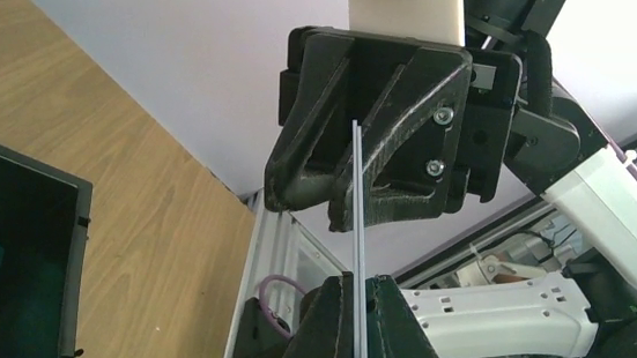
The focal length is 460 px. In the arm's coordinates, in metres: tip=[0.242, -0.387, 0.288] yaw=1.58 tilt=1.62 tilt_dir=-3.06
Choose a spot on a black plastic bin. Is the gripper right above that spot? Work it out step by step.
Black plastic bin: pixel (39, 204)
Spot straight below the gripper: below the picture
Offset right in the picture: about -0.064 m
Offset up in the picture: about 0.188 m
Picture right, in the arm's axes = (cos(yaw), sin(yaw)) = (cos(1.58), sin(1.58)) = (-0.009, 1.000)
Picture up, in the arm's axes = (-sin(yaw), cos(yaw)) = (-1.000, -0.009)
Move = offset right * picture right + offset up * picture up = -0.064 * (-0.009, 1.000) + 0.188 * (-1.000, -0.009) = (-0.187, -0.066) m
Target = tip + move = (0.242, -0.387) + (-0.187, -0.066) = (0.055, -0.453) m
Length of the move = sqrt((-0.187)^2 + (-0.066)^2) = 0.198 m
Lined up (within 0.02 m)? 0.198 >= 0.02, so no
